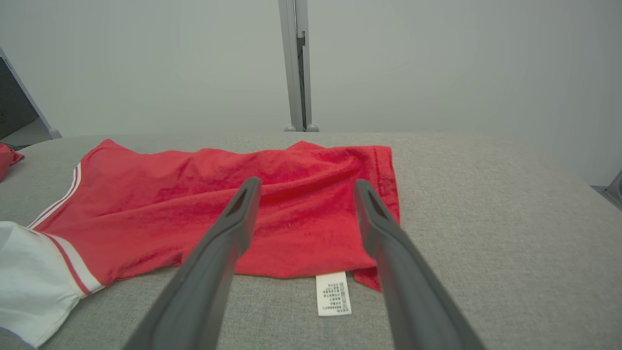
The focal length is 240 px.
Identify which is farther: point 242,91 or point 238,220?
point 242,91

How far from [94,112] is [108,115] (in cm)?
5.6

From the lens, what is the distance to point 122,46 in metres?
0.664

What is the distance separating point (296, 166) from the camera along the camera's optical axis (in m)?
0.249

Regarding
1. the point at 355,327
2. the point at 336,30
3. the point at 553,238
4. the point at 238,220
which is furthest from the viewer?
the point at 336,30

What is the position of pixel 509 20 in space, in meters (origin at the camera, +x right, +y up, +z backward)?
(0.457, 0.346, -0.516)

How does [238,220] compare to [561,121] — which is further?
[561,121]

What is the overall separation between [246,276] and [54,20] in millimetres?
983

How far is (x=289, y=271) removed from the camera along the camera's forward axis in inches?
7.70

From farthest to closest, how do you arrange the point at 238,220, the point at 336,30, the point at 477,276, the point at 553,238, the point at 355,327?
the point at 336,30 > the point at 553,238 > the point at 477,276 > the point at 355,327 > the point at 238,220

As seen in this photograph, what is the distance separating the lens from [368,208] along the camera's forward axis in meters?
0.089

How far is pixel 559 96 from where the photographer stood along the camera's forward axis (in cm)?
58.1

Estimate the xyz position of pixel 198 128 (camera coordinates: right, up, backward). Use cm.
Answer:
(-37.6, 14.8, -79.4)

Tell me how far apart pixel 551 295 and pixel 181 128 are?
92.1 centimetres

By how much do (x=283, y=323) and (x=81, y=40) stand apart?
0.968 metres

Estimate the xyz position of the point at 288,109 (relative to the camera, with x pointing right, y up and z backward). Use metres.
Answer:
(-0.063, 0.190, -0.712)

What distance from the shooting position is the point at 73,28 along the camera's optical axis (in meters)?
0.650

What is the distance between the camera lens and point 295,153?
260mm

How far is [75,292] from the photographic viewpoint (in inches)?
7.14

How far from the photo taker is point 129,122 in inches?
32.22

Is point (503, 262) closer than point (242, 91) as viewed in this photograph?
Yes

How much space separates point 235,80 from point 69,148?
41.2 centimetres

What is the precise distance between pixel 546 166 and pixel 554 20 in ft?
1.440
